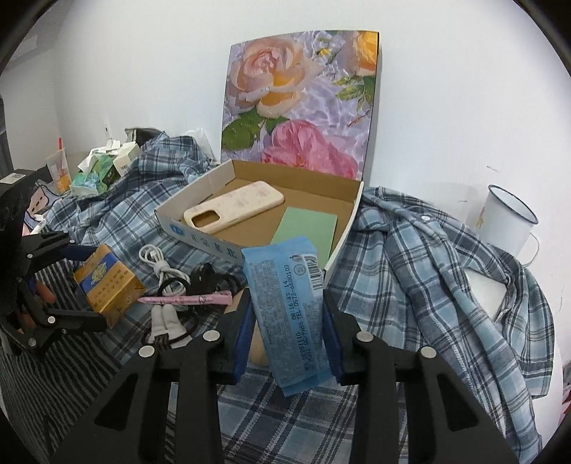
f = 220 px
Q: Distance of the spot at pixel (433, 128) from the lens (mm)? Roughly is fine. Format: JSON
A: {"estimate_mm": 274}
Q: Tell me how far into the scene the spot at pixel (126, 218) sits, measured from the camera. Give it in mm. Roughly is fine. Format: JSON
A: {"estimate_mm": 315}
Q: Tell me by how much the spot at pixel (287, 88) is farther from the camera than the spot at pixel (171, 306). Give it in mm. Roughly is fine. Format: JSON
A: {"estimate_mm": 145}
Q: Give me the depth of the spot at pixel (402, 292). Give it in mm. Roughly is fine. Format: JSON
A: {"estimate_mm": 198}
